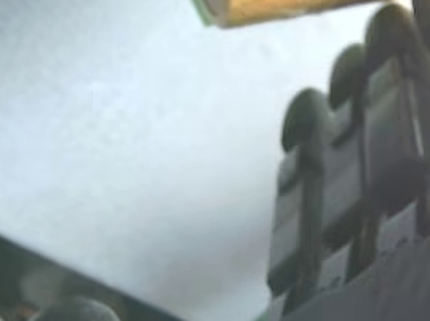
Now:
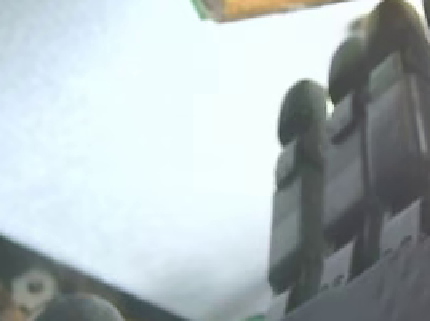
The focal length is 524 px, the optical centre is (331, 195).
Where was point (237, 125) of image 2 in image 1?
[239, 130]
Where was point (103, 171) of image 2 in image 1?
[107, 176]
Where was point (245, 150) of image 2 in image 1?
[247, 155]
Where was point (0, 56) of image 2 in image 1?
[9, 63]
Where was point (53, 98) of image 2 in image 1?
[59, 103]
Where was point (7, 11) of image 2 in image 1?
[15, 19]
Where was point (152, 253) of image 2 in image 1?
[155, 257]
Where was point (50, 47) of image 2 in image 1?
[57, 53]
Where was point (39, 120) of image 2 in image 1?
[45, 125]
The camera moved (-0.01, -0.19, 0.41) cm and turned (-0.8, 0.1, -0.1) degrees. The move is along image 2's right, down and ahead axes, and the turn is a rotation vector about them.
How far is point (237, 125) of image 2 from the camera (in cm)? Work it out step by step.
In image 1: (239, 130)
Lens distortion: small
Corrected for the turn = (239, 130) rotated by (0.8, -0.1, 0.1) degrees = (238, 122)
Shift in y = 122 - 125 = -3 px, too small to triangulate
Depth ≈ 31.5 cm
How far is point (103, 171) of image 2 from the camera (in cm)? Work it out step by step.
In image 1: (107, 176)
Lens distortion: small
Corrected for the turn = (107, 176) rotated by (0.8, -0.1, 0.1) degrees = (106, 168)
Shift in x = 106 - 103 = 3 px, too small to triangulate
Depth ≈ 29.5 cm
